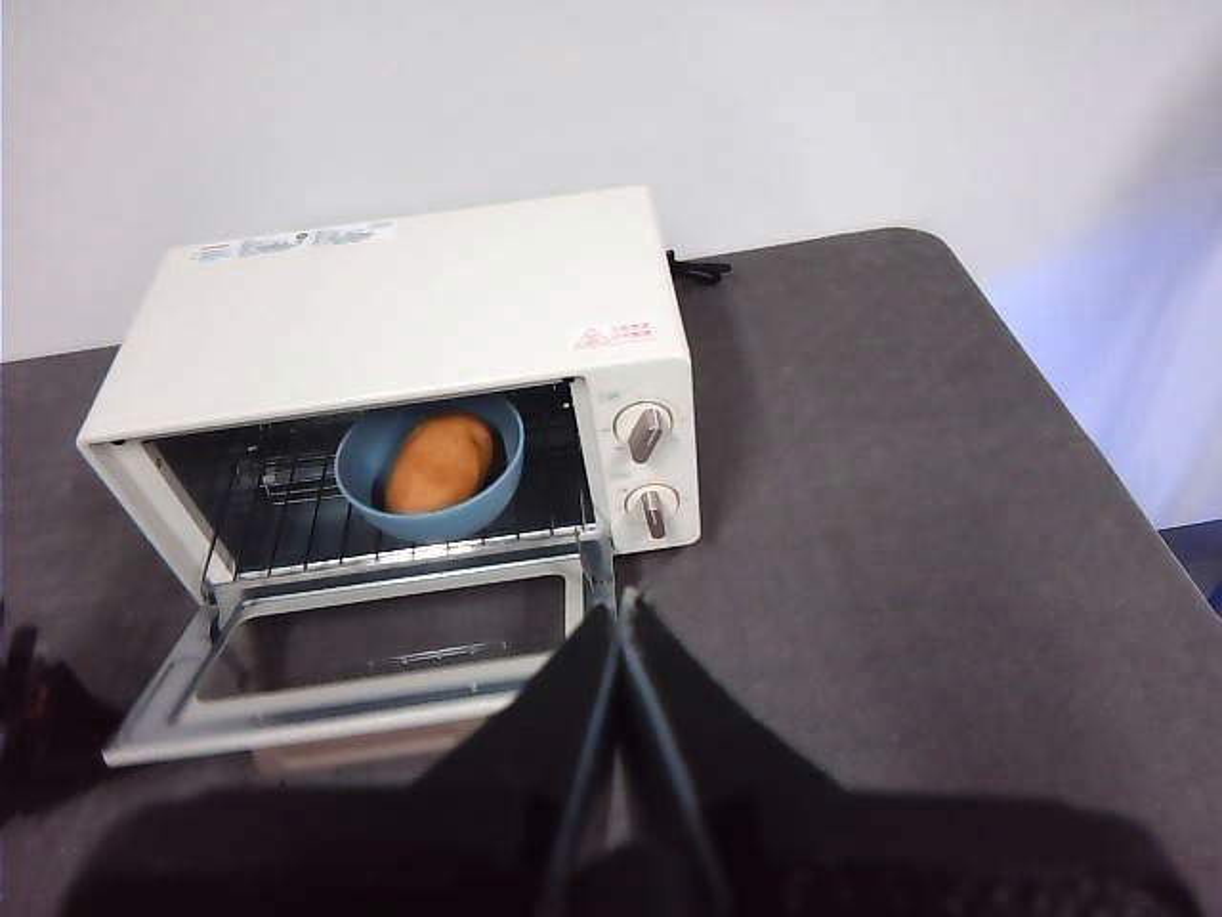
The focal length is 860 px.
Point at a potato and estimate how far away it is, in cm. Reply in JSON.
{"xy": [440, 461], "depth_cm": 56.2}
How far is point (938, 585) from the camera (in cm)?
61.8
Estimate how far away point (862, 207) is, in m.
0.92
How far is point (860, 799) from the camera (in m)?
0.06
